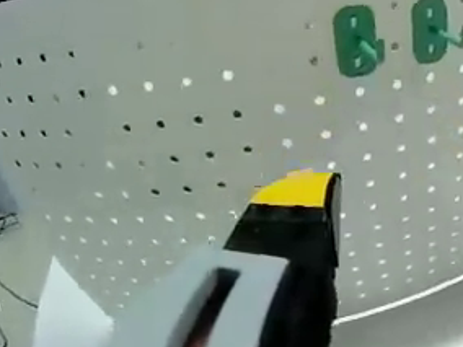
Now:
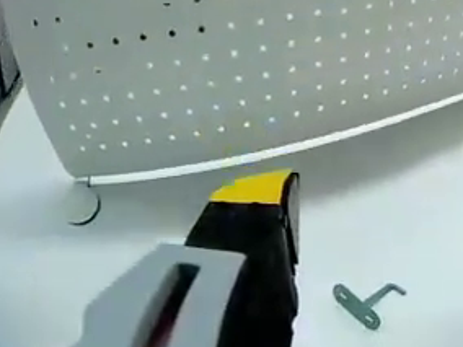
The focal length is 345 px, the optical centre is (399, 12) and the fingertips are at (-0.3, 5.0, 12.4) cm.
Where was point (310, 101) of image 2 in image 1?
[350, 277]
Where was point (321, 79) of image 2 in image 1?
[357, 262]
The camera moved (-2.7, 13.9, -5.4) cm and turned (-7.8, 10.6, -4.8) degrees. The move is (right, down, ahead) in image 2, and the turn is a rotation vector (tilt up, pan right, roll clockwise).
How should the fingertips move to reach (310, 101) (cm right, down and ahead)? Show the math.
In image 1: (350, 277)
Lens distortion: too large to triangulate
Depth by eye ≈ 32.5 cm
Right of the camera ≈ -8.8 cm
Down from the camera ≈ 8.9 cm
From the fingertips = (right, down, depth) - fingertips = (-8.8, 8.9, 32.5) - (-0.3, 5.0, 12.4) = (-8.5, 3.9, 20.1) cm
Between the fingers? no
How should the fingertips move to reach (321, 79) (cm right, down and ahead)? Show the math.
In image 1: (357, 262)
Lens distortion: too large to triangulate
Depth by eye ≈ 32.4 cm
Right of the camera ≈ -7.5 cm
Down from the camera ≈ 6.5 cm
From the fingertips = (right, down, depth) - fingertips = (-7.5, 6.5, 32.4) - (-0.3, 5.0, 12.4) = (-7.2, 1.5, 20.0) cm
Between the fingers? no
